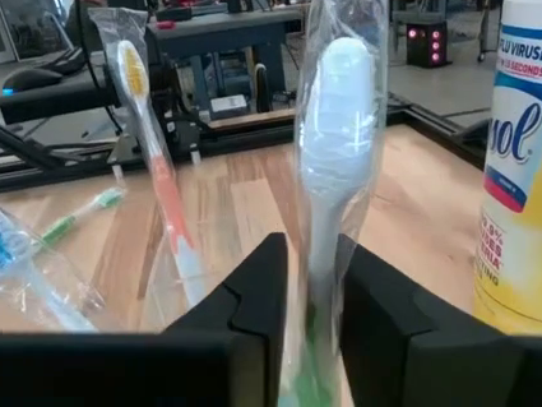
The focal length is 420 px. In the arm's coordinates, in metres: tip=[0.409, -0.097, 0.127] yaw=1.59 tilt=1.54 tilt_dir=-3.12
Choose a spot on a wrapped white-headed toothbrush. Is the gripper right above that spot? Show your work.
Wrapped white-headed toothbrush: pixel (334, 114)
Going straight down, the gripper lands: below the image
Error right in the image ≈ 0.008 m
Error up in the image ≈ -0.016 m, ignoring height (the point only appears above the landing spot because of the viewpoint)
Image right, in the arm's axes = (cos(yaw), sin(yaw)) = (cos(1.59), sin(1.59)) = (-0.019, 1.000)
Image up, in the arm's axes = (-sin(yaw), cos(yaw)) = (-1.000, -0.019)
Move = error right · image right + error up · image up = 0.008 · (-0.019, 1.000) + (-0.016) · (-1.000, -0.019) = (0.016, 0.008) m
Target = tip + move = (0.409, -0.097) + (0.016, 0.008) = (0.425, -0.089) m
Length of the move = √(0.016² + 0.008²) = 0.018 m
Lined up (within 0.02 m)? 0.018 < 0.02, so yes
